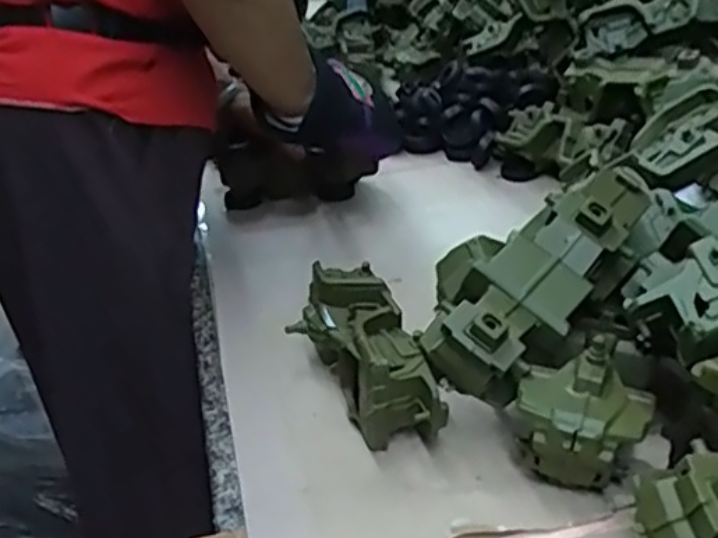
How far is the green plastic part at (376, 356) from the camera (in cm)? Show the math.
Opposite edges: (312, 267), (435, 439)
Physical span ≈ 15.9 cm
Span in pixels = √((435 - 312)² + (439 - 267)²) = 211 px
Focal length ≈ 790 px
Distance from the camera = focal length × physical span / span in pixels = 790 × 15.9 / 211 = 59.5 cm
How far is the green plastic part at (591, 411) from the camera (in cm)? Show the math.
Opposite edges: (531, 470), (650, 393)
Physical span ≈ 8.8 cm
Span in pixels = √((650 - 531)² + (470 - 393)²) = 142 px
Distance from the camera = focal length × physical span / span in pixels = 790 × 8.8 / 142 = 49.0 cm
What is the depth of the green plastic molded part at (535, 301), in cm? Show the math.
Opposite edges: (433, 372), (644, 180)
Physical span ≈ 19.4 cm
Span in pixels = √((644 - 433)² + (372 - 180)²) = 285 px
Distance from the camera = focal length × physical span / span in pixels = 790 × 19.4 / 285 = 53.8 cm
